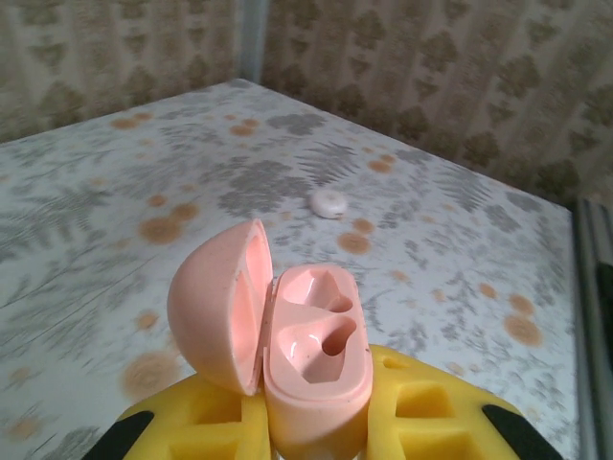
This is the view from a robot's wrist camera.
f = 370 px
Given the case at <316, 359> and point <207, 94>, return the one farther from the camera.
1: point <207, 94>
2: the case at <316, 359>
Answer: 1
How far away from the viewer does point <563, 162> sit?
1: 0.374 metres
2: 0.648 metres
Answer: 2
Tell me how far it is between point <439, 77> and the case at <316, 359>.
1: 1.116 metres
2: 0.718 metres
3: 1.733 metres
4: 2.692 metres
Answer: 2
